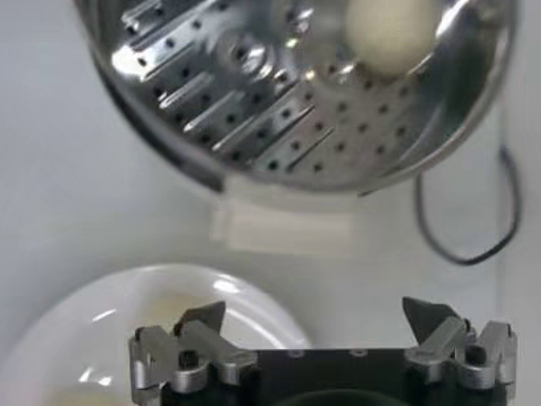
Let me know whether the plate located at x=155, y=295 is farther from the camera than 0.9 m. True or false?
False

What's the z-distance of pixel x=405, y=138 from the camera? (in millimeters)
338 mm

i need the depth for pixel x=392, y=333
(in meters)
0.468 m

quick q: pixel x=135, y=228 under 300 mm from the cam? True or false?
False

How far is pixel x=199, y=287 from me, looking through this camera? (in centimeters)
42.8 cm

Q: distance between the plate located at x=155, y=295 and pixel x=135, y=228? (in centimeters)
6.9 cm

